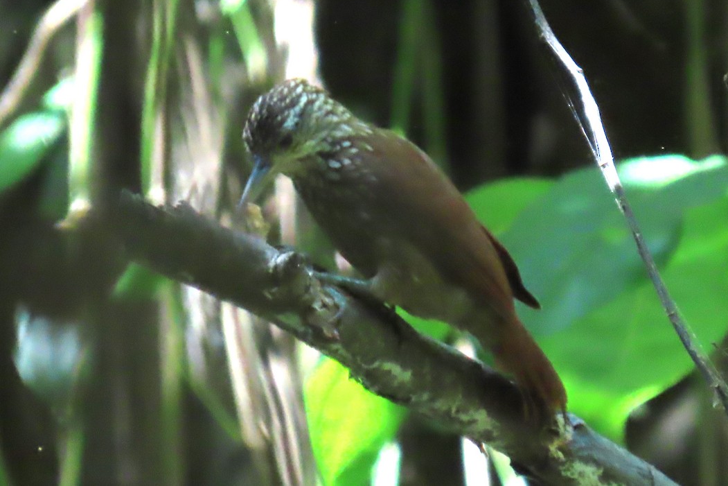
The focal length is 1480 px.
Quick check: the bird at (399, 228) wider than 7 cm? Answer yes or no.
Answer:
No.
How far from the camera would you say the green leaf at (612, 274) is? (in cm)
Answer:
The depth at the green leaf at (612, 274) is 59.6 cm.
